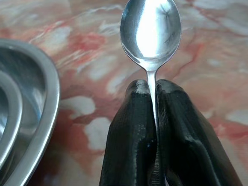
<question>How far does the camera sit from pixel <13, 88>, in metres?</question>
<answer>0.125 metres</answer>
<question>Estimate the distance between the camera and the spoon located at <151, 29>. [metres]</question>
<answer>0.112 metres</answer>
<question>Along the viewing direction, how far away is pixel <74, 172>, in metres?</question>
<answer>0.111 metres</answer>
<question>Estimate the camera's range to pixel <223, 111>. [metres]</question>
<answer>0.136 metres</answer>
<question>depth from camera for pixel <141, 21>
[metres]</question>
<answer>0.112 metres</answer>
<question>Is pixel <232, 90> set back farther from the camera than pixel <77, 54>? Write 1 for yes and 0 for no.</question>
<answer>0</answer>
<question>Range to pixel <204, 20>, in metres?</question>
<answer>0.239 metres</answer>
